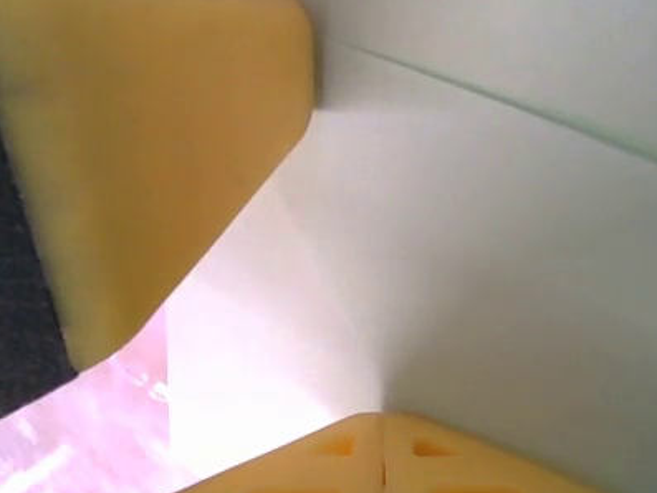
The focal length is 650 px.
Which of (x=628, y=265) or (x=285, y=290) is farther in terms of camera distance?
(x=285, y=290)

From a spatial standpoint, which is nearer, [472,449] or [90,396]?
[472,449]

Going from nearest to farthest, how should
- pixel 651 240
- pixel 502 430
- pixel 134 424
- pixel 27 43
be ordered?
pixel 27 43 → pixel 651 240 → pixel 502 430 → pixel 134 424

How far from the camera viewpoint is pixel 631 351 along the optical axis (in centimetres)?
6.5

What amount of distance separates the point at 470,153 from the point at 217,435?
0.08m

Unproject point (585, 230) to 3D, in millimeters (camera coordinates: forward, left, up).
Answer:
(63, -26, 2)

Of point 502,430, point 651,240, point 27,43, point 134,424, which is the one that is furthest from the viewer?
point 134,424

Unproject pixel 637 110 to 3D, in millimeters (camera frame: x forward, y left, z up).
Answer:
(56, -28, 12)

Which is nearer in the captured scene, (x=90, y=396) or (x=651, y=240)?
(x=651, y=240)

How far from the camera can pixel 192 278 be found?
0.11 m

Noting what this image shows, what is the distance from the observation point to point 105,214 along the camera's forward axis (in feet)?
0.15

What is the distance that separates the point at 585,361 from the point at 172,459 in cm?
9.5

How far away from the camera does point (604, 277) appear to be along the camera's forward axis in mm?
64

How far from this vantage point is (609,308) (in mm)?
65

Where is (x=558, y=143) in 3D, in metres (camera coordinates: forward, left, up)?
(0.061, -0.022, 0.010)

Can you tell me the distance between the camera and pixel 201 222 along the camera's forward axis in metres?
0.06

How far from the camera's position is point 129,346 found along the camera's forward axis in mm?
130

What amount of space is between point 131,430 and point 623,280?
113 mm

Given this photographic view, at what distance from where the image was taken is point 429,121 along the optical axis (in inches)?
2.74

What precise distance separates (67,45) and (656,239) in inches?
2.04

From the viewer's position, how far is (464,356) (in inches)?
3.12

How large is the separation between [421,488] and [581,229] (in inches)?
1.27
